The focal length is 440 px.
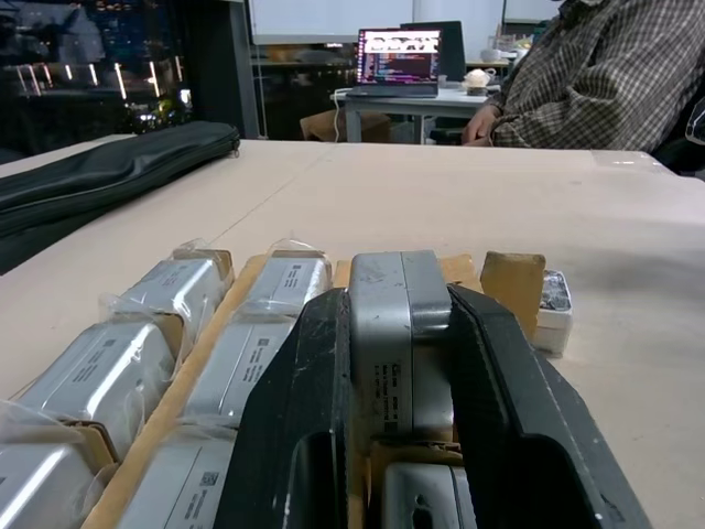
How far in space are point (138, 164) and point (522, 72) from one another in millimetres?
867

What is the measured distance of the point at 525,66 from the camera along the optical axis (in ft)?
3.109

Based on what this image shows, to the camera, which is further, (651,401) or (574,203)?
(574,203)

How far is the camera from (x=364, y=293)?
0.095 metres

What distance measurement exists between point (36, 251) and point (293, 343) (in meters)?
0.316

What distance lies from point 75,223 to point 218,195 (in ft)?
0.408

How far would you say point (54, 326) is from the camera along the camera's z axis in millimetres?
218

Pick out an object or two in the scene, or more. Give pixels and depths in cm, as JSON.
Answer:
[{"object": "checked shirt", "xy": [618, 73], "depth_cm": 66.8}, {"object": "cameras", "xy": [399, 332], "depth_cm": 8.6}]

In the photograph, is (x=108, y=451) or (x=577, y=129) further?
(x=577, y=129)

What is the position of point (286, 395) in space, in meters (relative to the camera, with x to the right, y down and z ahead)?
(-0.010, 0.019, 0.064)

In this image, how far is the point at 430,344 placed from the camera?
0.086 m

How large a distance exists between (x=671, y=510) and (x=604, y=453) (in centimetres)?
9.6

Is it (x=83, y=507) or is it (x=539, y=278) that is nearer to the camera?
(x=83, y=507)

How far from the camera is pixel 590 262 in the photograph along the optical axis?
26.6cm

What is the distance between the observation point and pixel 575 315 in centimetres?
21.2

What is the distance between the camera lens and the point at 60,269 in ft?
0.919

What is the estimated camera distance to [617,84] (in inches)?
26.22

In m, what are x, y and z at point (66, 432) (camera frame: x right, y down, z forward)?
(-0.069, 0.039, 0.102)
